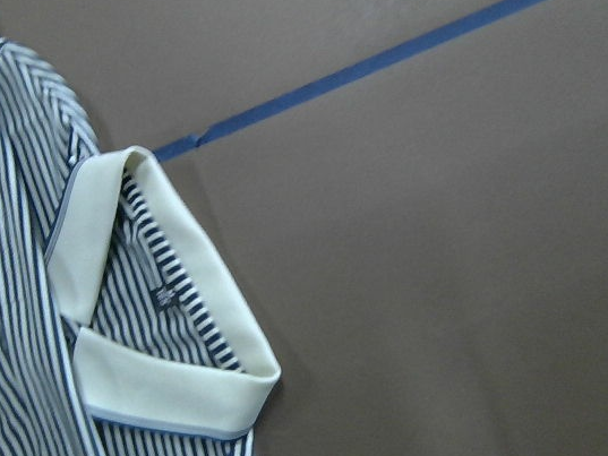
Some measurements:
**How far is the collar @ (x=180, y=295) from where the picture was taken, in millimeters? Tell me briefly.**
From the lens, the collar @ (x=180, y=295) is about 305 millimeters away.

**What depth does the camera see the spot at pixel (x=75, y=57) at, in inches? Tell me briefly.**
The spot at pixel (x=75, y=57) is at a depth of 13.6 inches.

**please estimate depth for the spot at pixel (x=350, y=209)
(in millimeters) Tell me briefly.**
The camera sees the spot at pixel (x=350, y=209) at a depth of 303 millimeters.

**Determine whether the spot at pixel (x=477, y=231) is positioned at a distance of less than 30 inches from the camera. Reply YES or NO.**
YES

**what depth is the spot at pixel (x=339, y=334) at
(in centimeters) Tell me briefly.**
Measured from the camera, the spot at pixel (x=339, y=334) is 29.6 centimeters away.

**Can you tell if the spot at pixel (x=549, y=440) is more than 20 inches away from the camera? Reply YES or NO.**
NO

